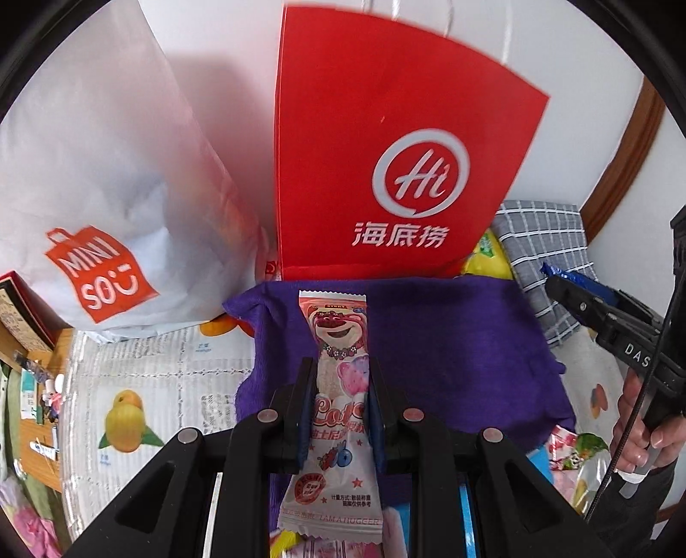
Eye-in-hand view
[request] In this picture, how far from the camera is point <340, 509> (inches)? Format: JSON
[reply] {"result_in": 2.5}
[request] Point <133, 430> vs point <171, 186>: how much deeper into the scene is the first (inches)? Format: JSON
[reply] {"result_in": 1.7}
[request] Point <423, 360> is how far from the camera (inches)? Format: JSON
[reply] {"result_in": 10.1}
